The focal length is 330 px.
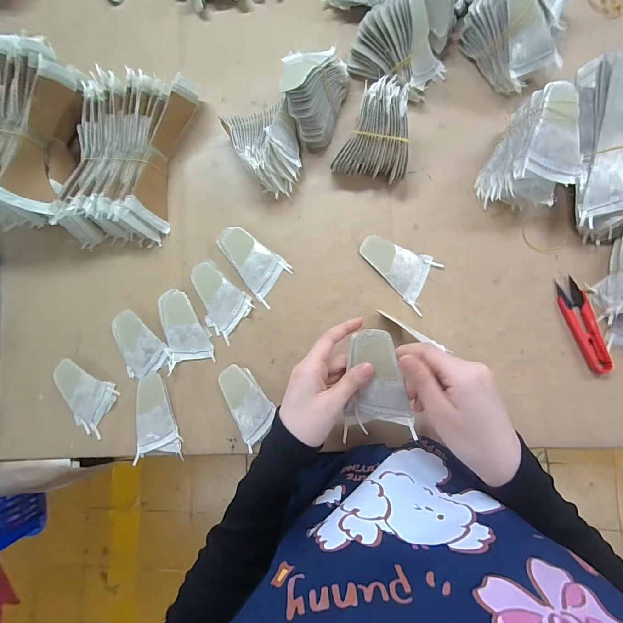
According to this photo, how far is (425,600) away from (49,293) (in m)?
0.566

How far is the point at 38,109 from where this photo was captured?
1.402 feet

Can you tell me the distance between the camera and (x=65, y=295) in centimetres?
47.8

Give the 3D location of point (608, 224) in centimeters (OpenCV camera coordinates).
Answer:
(34.1, -10.0, 38.2)

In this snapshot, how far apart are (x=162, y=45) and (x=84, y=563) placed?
1518mm

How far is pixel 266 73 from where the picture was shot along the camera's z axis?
476 mm

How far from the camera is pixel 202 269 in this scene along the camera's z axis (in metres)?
0.452

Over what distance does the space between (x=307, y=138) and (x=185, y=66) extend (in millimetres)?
223

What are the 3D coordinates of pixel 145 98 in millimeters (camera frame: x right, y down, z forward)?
(-217, -279, 435)

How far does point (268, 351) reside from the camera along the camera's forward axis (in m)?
0.435

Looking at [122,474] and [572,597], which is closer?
[572,597]

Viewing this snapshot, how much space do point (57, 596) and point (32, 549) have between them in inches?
7.01

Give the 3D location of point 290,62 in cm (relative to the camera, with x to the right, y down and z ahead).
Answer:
(-2.5, -30.2, 40.4)

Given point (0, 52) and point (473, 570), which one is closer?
point (473, 570)

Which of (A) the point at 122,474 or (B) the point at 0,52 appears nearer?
(B) the point at 0,52

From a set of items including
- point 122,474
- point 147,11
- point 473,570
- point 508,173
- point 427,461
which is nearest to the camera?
point 473,570

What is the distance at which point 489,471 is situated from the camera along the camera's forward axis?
269 millimetres

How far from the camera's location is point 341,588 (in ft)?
0.674

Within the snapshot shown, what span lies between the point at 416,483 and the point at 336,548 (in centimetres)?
10.0

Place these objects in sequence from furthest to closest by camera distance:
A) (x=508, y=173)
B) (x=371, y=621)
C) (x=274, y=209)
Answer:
(x=274, y=209) → (x=508, y=173) → (x=371, y=621)

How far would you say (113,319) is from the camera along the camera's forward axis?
46.1 centimetres

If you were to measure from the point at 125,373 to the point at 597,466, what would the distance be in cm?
131.2

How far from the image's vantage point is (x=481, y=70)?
437 mm
